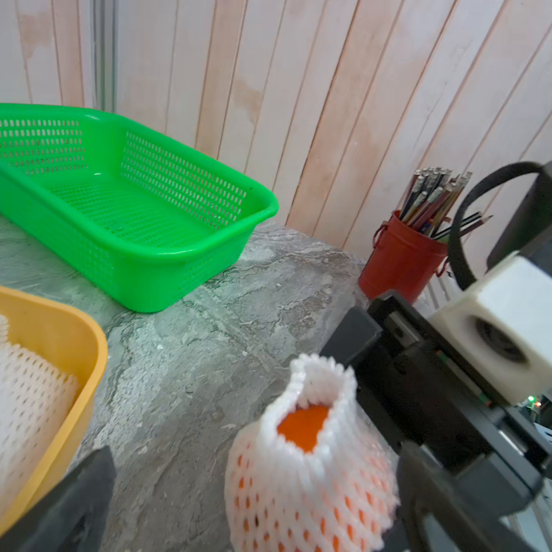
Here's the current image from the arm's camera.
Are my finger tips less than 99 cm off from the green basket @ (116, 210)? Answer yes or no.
yes
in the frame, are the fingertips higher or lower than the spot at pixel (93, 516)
higher
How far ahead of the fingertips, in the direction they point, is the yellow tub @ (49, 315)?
12 cm
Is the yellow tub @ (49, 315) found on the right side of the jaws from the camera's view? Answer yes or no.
no
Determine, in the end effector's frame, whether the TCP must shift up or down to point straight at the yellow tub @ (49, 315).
down
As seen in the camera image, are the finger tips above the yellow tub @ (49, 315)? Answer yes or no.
no
